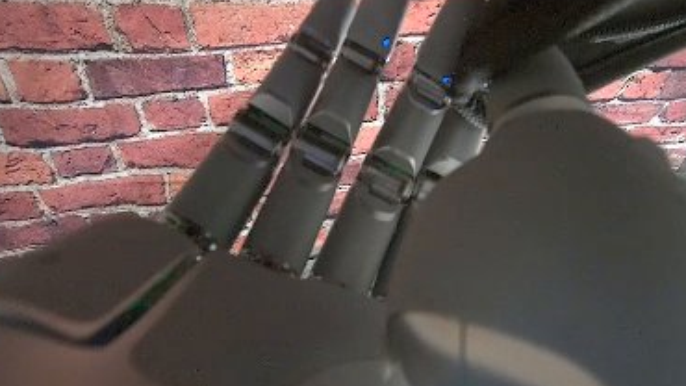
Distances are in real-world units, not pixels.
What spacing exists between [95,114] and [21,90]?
89 mm

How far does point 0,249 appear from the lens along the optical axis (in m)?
0.771

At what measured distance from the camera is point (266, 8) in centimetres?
56.8

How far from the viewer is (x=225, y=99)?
653mm

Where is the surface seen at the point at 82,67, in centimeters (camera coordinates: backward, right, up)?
(-58.4, -35.4, 15.9)

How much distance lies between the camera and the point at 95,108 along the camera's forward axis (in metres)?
0.624

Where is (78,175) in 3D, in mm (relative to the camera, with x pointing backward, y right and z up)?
(-695, -425, 27)

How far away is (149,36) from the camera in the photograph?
22.36 inches

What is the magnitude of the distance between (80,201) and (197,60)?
0.328 meters

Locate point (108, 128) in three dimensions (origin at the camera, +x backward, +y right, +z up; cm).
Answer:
(-65.0, -35.5, 9.1)

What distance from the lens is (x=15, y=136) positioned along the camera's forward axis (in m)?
0.636

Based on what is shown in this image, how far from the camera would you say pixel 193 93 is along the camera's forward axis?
0.636m

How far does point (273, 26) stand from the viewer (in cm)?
58.7

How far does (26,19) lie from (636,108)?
1052mm

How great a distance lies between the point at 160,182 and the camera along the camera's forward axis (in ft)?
2.405

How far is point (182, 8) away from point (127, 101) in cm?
16.3
